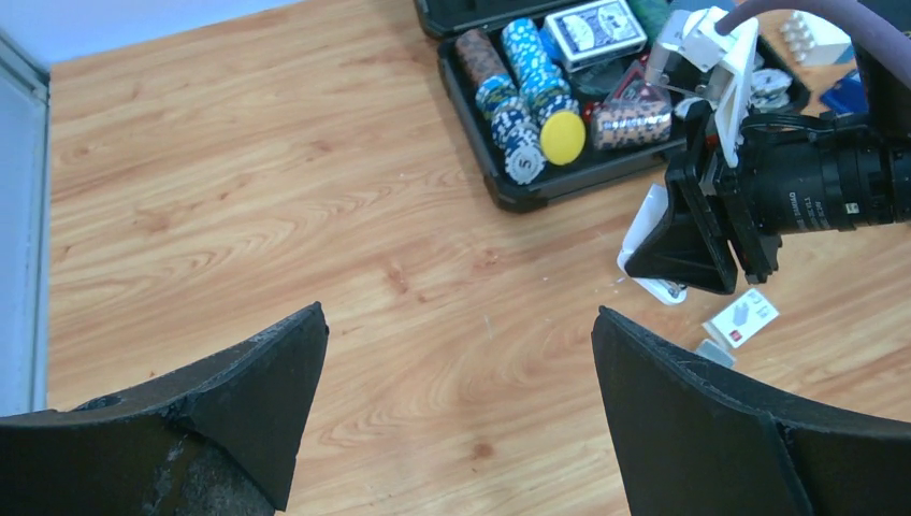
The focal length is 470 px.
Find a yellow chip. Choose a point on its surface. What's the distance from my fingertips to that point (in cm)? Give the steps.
Where the fingertips would meet: at (459, 317), depth: about 14.9 cm
Yellow chip: at (564, 126), depth: about 44.2 cm
Ahead = object depth - fingertip depth = 44.2 - 14.9 = 29.3 cm
Right of the fingertips: about 9.7 cm
Down from the fingertips: about -14.7 cm
Total distance = sqrt(ahead^2 + right^2 + down^2) = sqrt(29.3^2 + 9.7^2 + (-14.7)^2) = 34.2 cm
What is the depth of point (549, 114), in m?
0.445
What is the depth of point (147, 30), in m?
0.577
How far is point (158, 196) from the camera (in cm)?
48.3
